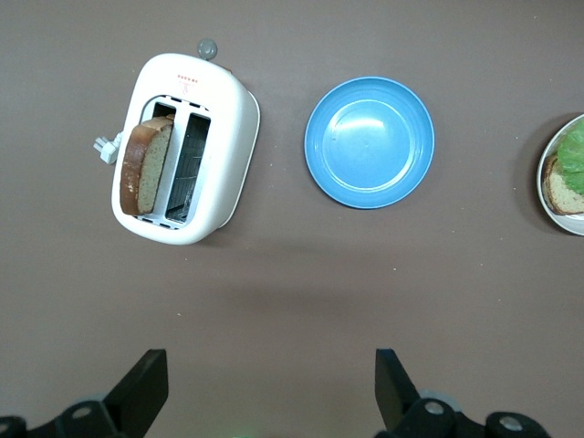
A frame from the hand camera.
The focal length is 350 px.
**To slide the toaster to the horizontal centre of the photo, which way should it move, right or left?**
Right

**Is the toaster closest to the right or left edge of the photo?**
Left

